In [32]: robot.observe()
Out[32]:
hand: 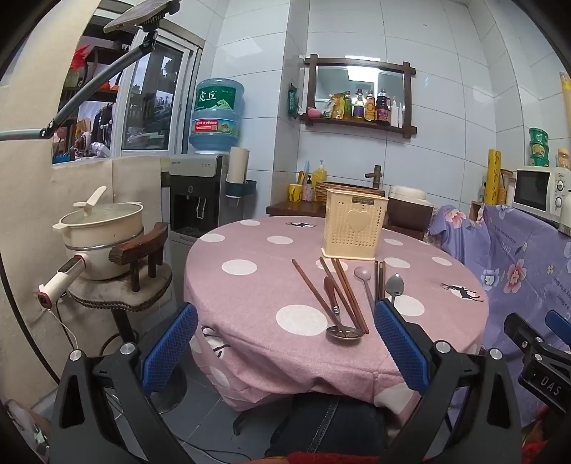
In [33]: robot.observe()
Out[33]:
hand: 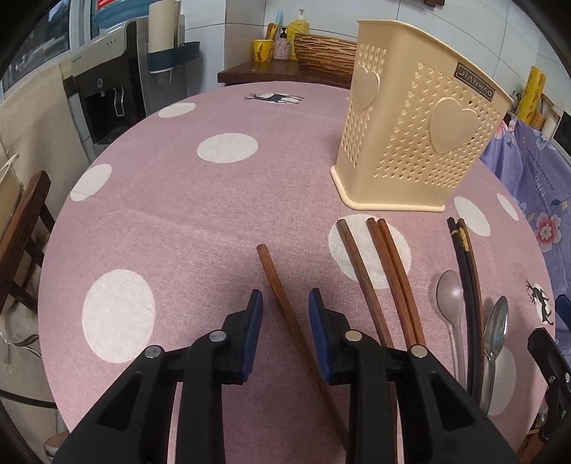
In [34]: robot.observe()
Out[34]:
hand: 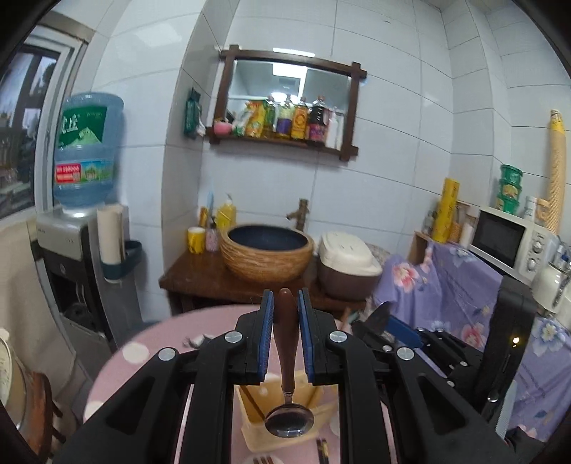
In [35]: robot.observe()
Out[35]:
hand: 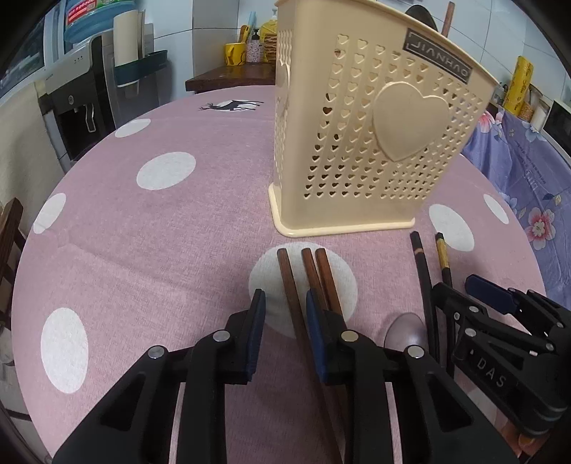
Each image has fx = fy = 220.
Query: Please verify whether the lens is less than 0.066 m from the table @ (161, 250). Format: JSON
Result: {"result": false}
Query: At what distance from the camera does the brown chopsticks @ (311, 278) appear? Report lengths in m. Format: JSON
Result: {"result_m": 0.136}
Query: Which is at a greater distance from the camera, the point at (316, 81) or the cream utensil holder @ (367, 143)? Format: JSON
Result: {"result": "cream utensil holder @ (367, 143)"}
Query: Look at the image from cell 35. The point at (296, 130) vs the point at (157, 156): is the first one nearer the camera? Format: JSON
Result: {"result": true}
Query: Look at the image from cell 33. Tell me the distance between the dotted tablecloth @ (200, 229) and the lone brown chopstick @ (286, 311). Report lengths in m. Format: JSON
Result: {"result_m": 0.088}
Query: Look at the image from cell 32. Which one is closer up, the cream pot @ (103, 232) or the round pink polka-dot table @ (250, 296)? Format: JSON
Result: {"result": "round pink polka-dot table"}
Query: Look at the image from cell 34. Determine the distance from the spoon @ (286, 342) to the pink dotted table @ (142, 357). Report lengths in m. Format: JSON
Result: {"result_m": 0.472}
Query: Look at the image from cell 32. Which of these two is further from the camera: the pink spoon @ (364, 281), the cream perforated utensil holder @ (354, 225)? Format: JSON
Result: {"result": "cream perforated utensil holder"}
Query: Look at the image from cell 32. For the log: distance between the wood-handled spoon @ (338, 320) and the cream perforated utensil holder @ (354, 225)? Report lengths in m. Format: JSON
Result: {"result_m": 0.259}
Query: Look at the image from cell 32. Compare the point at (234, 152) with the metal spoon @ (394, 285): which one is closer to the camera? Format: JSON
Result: {"result": "metal spoon @ (394, 285)"}
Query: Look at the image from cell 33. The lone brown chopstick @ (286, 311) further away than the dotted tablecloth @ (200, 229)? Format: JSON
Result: {"result": false}
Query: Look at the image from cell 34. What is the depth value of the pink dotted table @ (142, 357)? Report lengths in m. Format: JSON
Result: {"result_m": 0.372}
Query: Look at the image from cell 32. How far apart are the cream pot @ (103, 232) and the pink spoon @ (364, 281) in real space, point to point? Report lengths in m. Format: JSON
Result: {"result_m": 0.607}
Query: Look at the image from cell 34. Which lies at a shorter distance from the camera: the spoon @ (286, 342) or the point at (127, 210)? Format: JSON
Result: {"result": "spoon @ (286, 342)"}
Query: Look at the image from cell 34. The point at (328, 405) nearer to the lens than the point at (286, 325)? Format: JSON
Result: {"result": false}
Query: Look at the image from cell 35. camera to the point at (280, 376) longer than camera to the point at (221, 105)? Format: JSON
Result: {"result": false}
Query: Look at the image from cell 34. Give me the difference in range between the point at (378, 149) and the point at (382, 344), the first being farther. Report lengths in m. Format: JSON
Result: {"result_m": 0.885}
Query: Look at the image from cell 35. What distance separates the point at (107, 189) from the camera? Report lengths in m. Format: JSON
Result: {"result_m": 0.175}
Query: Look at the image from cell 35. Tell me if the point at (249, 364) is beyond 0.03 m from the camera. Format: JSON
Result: {"result": true}
